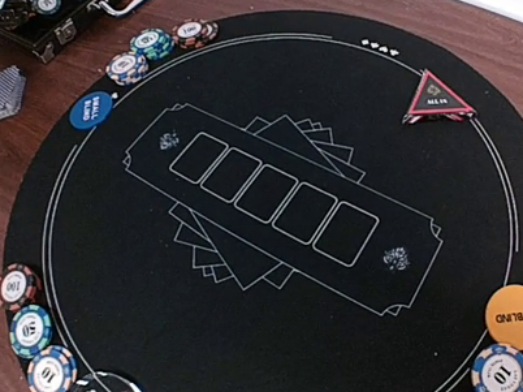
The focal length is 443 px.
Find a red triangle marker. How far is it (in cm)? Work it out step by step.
Pixel: (438, 100)
Opposite edges: (413, 95), (467, 118)
Size in the image = sqrt((467 - 413)^2 + (118 - 95)^2) = 59 px
Physical size ≈ 5.3 cm
Depth = focal length * physical size / size in the image = 443 * 5.3 / 59 = 39.8 cm
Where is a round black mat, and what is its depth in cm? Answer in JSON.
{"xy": [294, 312], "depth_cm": 29.4}
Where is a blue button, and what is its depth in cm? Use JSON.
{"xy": [94, 110], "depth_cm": 39.5}
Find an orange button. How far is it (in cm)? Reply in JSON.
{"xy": [515, 316], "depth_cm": 28.4}
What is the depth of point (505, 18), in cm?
47.5
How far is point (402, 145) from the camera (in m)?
0.369
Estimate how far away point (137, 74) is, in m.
0.415
